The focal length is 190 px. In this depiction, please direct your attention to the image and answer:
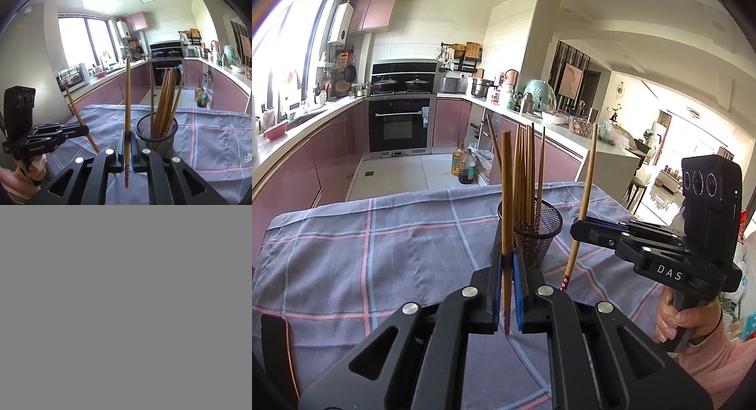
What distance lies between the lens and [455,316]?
0.063 metres

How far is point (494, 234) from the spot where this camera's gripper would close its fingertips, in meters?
0.214

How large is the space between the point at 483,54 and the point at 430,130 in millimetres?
1389

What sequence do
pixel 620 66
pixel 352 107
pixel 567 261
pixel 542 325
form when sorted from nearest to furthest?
pixel 542 325 < pixel 567 261 < pixel 352 107 < pixel 620 66

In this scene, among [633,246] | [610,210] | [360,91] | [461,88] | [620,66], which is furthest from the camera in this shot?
[620,66]

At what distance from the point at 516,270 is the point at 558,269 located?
0.232 metres

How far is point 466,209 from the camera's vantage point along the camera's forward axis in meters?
0.380

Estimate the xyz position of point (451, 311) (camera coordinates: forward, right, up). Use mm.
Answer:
(66, -21, -42)

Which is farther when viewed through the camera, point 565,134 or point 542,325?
point 565,134

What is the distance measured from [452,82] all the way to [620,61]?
142.34 inches

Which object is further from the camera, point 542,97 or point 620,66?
point 620,66

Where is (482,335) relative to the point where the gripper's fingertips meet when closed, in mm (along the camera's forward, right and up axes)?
(61, -27, -121)

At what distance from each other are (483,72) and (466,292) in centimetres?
285.1

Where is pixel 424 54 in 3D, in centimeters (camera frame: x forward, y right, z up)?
(186.6, -108.3, 201.1)

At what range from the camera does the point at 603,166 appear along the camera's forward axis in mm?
840

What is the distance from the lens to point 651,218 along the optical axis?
2.741 metres

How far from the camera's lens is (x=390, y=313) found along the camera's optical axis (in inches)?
7.06

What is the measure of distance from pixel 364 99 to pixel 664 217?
519.8 centimetres

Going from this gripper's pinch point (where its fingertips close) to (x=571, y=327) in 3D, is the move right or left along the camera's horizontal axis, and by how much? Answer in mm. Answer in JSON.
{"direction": "right", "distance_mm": 24}

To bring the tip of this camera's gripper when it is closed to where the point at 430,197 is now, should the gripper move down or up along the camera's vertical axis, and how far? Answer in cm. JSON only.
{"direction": "up", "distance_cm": 4.7}

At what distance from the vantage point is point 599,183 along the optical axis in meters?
0.902

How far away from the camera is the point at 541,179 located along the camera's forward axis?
0.283 m

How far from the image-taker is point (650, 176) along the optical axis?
3.869 metres

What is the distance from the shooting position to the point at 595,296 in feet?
0.852

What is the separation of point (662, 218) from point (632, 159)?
3128 mm

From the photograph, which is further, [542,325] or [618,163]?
[618,163]

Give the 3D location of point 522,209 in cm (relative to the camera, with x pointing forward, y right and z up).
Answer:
(27.2, 2.3, -0.7)
